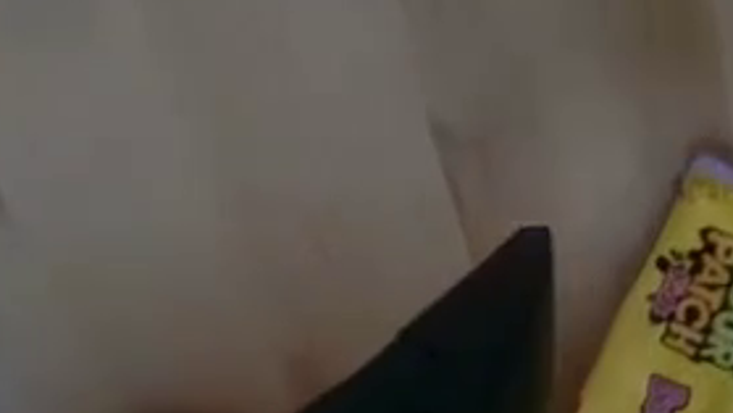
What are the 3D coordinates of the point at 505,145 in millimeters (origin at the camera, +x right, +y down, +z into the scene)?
(24, -10, 146)

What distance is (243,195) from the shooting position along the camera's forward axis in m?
0.170

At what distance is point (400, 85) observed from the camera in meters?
0.148

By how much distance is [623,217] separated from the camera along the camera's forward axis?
0.143 metres

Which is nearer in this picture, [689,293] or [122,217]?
[689,293]

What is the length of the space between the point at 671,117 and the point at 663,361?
41 mm

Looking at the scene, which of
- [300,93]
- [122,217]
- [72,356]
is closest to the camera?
[300,93]

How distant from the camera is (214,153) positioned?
0.168 metres

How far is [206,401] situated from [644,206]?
105mm

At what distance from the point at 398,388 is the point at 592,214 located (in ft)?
0.284

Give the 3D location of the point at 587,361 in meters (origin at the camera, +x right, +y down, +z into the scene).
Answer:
(0.041, 0.029, 0.158)

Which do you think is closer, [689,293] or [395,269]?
[689,293]

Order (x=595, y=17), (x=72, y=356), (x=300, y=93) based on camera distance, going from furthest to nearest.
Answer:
(x=72, y=356), (x=300, y=93), (x=595, y=17)

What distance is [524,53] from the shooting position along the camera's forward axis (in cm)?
13.7

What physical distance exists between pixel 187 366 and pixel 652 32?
120 mm

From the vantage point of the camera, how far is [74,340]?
202mm

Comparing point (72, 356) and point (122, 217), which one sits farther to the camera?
point (72, 356)

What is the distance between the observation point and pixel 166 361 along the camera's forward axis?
0.196 m

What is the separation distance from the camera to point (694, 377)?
137 mm

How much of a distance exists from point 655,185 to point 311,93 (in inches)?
2.45

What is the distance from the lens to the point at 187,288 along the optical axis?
0.185 m

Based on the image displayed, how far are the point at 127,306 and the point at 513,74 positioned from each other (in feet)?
0.322

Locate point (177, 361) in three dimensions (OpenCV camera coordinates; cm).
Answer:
(-3.8, 3.2, 19.5)
